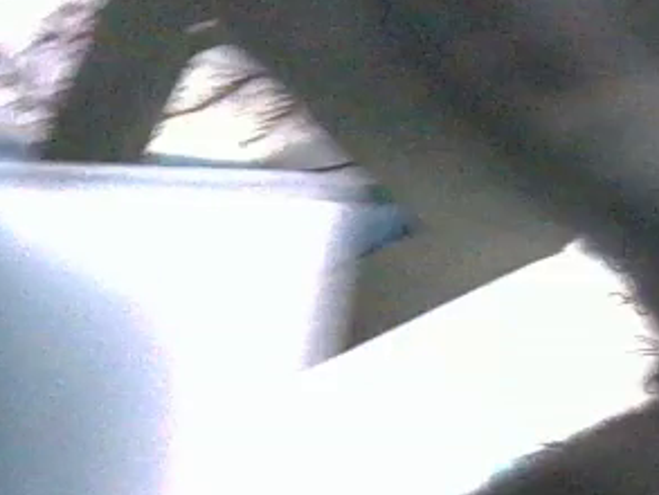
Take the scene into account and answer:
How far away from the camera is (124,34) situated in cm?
12.7

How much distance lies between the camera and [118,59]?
0.417ft

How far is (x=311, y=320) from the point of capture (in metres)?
0.125

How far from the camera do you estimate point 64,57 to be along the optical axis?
14.1cm

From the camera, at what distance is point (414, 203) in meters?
0.130

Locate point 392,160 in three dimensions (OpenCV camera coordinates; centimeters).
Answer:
(0.9, -1.1, 12.9)

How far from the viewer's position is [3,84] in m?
0.140

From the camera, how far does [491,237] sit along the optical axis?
0.426ft

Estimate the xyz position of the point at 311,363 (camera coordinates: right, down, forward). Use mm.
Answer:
(-2, 15, 123)

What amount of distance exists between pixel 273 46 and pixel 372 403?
0.048 metres

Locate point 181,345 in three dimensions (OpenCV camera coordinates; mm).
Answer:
(-16, 11, 115)

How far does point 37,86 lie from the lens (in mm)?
139

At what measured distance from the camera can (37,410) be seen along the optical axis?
0.378 ft
